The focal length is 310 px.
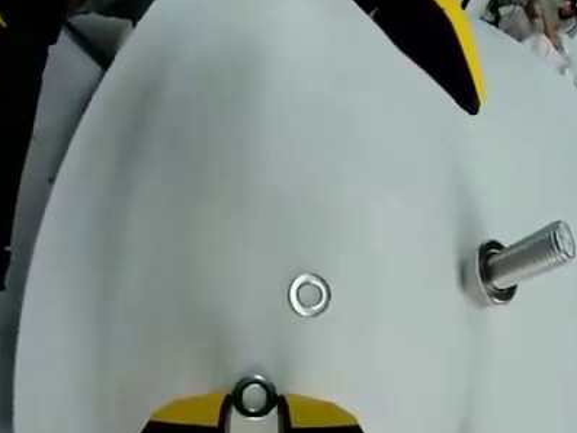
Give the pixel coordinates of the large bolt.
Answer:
(522,259)

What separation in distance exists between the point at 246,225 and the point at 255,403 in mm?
80

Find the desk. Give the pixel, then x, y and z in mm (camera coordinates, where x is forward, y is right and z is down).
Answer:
(202,124), at (168, -47, -54)

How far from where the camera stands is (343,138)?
6.94 inches

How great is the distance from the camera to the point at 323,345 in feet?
0.412

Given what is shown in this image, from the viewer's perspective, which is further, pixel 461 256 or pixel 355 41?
pixel 355 41

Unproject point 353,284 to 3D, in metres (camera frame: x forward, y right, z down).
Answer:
(0.139, 0.031, 0.031)

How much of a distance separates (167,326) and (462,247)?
0.161 m

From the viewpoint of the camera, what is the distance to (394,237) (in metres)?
0.153

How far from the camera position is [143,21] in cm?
21.9

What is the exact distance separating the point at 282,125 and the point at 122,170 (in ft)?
0.305

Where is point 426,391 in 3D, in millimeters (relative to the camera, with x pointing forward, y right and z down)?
(122, 71, 81)

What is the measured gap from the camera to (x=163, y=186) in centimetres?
14.7

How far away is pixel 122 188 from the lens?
144 mm

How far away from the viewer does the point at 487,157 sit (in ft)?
0.644

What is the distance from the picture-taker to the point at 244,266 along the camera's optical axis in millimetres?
136

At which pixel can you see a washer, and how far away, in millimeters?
(253, 397), 111 millimeters

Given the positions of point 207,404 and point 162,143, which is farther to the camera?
point 162,143

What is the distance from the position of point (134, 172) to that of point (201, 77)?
8.2 centimetres

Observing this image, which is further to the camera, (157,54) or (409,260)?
(157,54)
